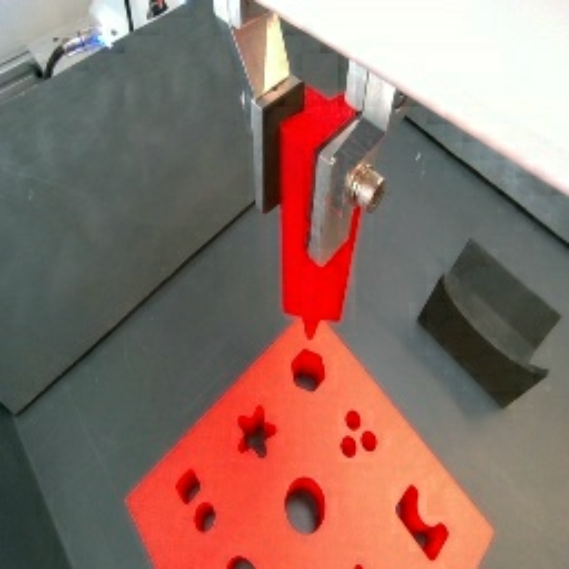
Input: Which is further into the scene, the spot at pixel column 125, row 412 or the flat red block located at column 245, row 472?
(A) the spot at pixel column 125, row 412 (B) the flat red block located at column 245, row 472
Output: (A)
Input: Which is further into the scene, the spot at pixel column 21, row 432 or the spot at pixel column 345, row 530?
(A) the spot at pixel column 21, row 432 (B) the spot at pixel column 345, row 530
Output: (A)
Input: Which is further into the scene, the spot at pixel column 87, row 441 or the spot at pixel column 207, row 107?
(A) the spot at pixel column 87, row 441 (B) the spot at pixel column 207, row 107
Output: (B)
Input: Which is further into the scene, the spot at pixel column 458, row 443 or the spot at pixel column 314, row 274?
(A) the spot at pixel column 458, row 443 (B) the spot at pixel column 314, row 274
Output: (A)
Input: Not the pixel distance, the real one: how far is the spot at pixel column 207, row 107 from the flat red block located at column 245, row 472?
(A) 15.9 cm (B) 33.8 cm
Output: (B)
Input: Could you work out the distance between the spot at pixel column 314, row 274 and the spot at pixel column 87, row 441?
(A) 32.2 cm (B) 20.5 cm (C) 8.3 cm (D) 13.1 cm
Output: (A)
